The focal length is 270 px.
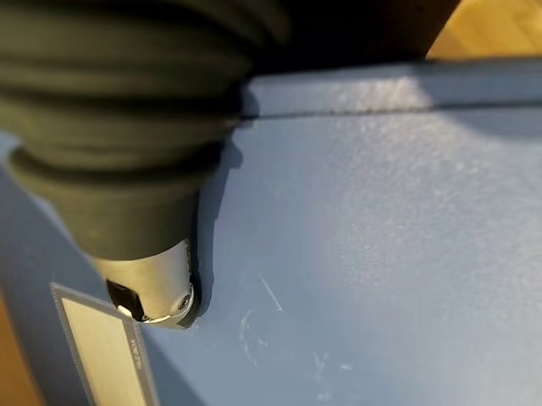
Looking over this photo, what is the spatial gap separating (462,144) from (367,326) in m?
0.072

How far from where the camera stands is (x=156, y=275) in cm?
9.8

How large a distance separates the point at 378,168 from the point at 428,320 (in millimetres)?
59

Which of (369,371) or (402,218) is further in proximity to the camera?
(369,371)

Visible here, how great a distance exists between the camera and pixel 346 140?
8.7 cm

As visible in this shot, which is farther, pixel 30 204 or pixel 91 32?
pixel 30 204

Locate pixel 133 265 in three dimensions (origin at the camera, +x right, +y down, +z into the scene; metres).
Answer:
(-0.043, 0.017, 0.093)

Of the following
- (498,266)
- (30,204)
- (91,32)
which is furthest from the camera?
(30,204)

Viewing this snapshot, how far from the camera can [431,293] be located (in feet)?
0.308

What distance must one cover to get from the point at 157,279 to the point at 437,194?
9.9 centimetres

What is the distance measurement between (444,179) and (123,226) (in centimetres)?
10.4

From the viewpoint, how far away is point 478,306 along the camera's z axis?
89 millimetres

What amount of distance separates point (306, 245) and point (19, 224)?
0.714ft

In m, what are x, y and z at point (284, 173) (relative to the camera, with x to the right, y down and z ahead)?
(0.009, -0.015, 0.095)

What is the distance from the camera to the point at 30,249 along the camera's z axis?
222 millimetres

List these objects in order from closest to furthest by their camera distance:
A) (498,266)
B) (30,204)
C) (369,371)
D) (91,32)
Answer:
1. (91,32)
2. (498,266)
3. (369,371)
4. (30,204)

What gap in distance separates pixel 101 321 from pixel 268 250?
6.19 inches

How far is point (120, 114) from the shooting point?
0.254 ft

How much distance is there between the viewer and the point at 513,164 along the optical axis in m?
0.076

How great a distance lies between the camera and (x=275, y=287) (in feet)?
0.314

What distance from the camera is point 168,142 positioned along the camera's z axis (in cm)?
8.5

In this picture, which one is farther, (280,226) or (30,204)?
(30,204)

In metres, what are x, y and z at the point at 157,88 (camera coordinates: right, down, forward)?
(-0.029, -0.037, 0.079)
